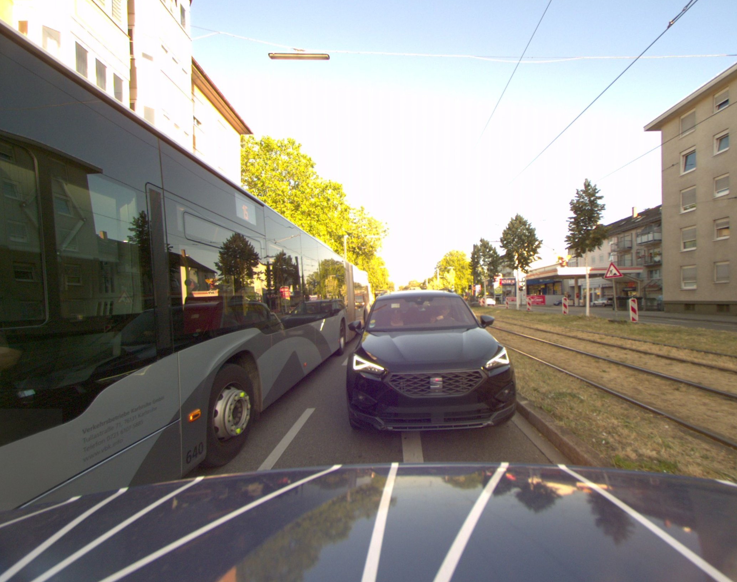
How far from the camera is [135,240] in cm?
227

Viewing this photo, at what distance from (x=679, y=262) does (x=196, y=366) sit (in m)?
30.4

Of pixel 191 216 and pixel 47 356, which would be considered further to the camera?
pixel 191 216

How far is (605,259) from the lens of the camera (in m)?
52.6

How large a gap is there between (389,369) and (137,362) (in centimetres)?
197

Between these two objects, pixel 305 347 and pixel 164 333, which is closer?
pixel 164 333

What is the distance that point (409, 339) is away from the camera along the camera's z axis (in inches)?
161

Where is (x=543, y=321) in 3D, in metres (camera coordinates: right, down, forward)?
(10.25, 1.78, 17.95)

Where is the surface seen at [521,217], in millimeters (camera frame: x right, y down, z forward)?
(13105, -6203, 26591)

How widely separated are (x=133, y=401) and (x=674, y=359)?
406 inches

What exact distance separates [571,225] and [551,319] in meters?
5.50

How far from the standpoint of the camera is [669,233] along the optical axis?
22429mm

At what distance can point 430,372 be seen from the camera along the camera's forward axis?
3.10m

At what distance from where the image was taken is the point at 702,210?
19866 mm

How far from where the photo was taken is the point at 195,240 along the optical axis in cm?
290

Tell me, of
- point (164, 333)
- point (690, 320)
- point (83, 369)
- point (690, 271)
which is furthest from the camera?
point (690, 271)

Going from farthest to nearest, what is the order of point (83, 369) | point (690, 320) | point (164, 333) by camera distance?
1. point (690, 320)
2. point (164, 333)
3. point (83, 369)

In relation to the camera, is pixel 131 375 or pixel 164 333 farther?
pixel 164 333

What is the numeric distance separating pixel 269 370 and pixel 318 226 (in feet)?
91.8

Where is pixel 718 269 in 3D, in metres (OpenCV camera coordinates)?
(22.32, -1.35, 18.77)

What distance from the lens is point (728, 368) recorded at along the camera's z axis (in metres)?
6.20

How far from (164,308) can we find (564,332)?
14.7m

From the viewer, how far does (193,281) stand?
691 cm
